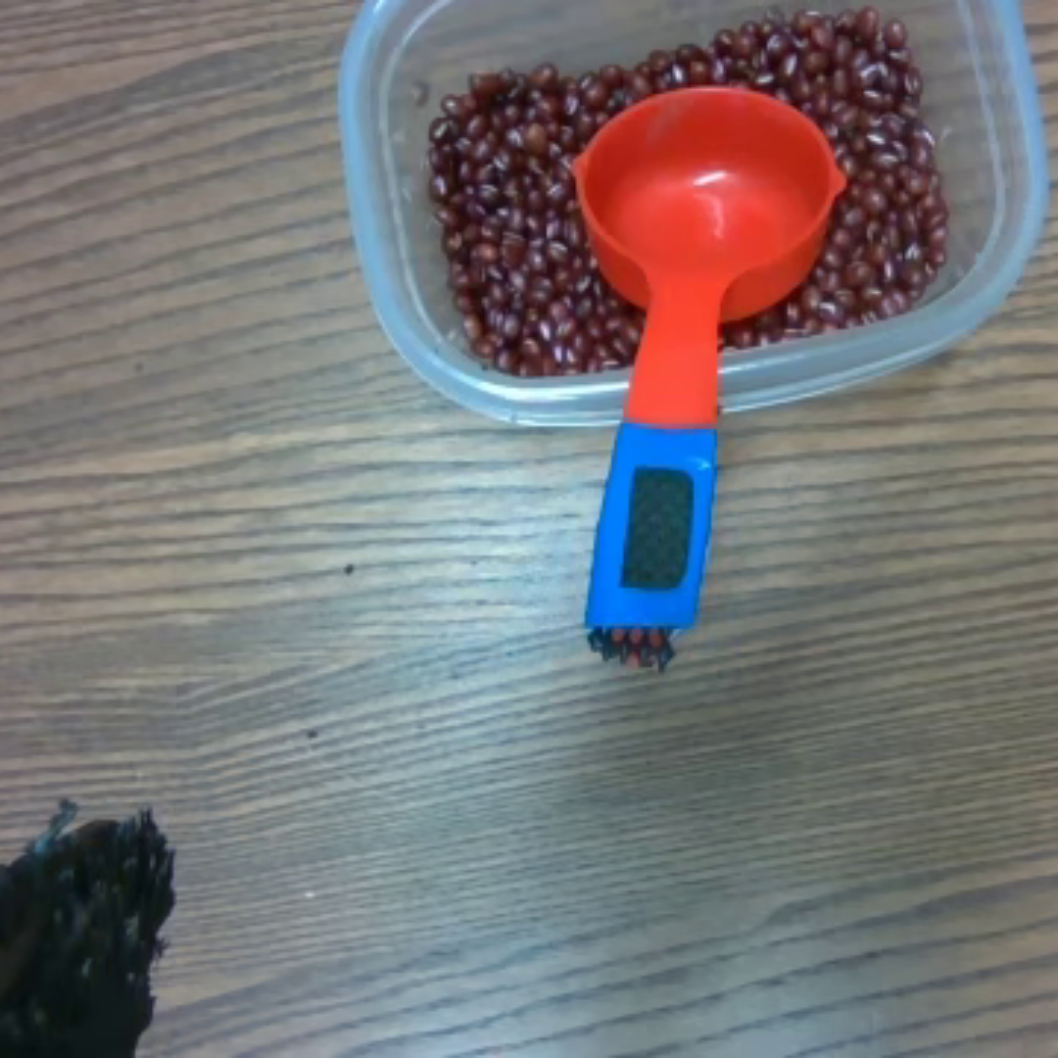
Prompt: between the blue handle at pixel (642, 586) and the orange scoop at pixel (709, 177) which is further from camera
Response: The orange scoop

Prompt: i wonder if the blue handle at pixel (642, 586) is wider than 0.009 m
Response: Yes

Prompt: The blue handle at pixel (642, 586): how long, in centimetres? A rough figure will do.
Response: Around 4 cm

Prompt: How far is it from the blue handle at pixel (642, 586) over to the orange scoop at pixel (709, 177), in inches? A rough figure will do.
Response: Around 5 in

